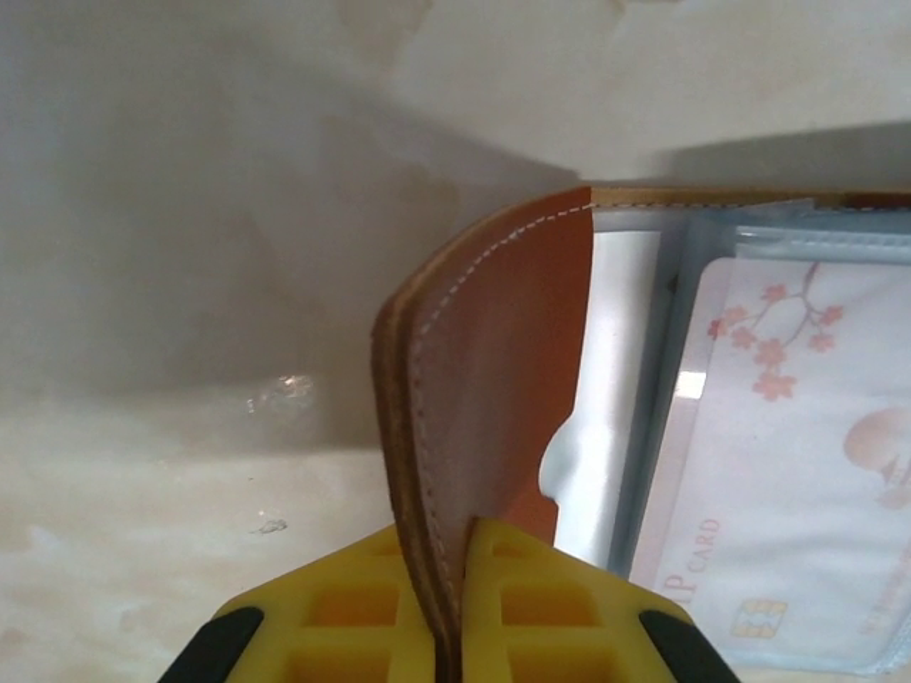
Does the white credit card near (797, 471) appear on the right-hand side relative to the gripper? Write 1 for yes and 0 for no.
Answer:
1
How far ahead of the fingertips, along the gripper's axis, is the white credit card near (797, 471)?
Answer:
0.4 in
